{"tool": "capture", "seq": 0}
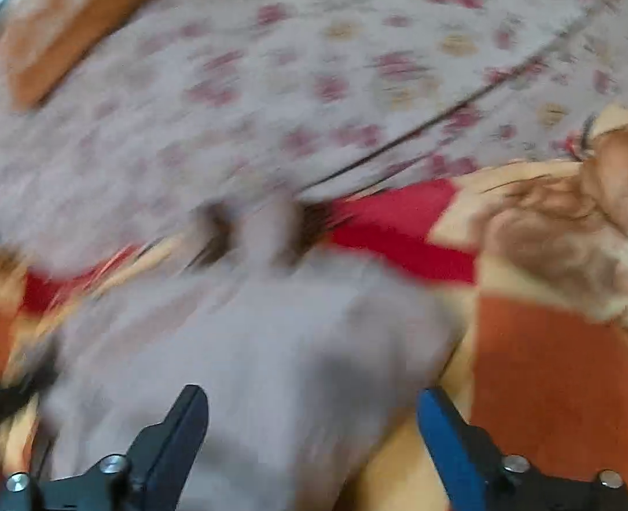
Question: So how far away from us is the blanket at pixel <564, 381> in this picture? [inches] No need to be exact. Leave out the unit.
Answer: 6

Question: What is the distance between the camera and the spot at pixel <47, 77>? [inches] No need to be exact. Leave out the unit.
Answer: 15

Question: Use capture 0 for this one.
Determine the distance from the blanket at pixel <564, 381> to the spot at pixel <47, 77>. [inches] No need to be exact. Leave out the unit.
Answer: 27

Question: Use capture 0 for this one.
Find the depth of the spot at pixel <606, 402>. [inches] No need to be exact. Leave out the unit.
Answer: 5

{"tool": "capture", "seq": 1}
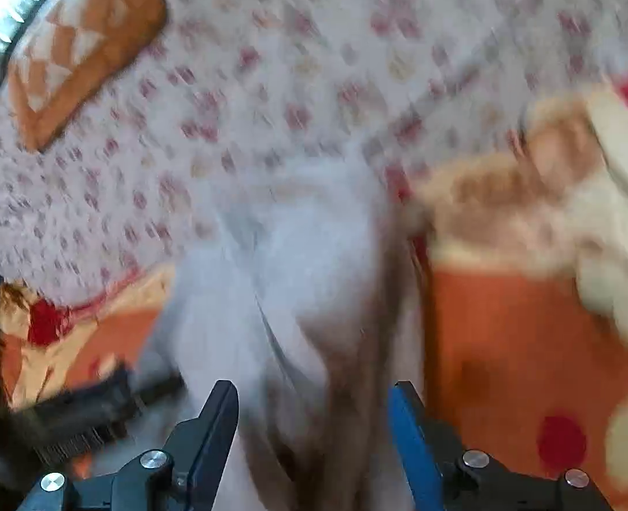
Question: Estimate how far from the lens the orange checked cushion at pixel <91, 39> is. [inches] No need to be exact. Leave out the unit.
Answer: 15

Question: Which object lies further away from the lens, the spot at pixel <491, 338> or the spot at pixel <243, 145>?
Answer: spot at pixel <243, 145>

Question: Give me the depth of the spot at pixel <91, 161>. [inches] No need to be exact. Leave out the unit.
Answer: 19

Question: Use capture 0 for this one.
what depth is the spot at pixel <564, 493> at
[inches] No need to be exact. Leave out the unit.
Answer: 2

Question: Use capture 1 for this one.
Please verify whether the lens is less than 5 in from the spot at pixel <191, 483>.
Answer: yep

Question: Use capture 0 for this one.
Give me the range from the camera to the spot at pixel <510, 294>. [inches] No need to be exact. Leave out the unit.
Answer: 8

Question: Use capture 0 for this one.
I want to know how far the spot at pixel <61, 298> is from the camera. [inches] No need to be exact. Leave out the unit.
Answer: 21

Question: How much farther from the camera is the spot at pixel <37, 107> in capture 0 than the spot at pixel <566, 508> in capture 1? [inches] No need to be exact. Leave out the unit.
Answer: 15

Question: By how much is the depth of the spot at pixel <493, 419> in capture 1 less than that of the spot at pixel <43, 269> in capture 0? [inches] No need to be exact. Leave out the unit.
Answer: 17

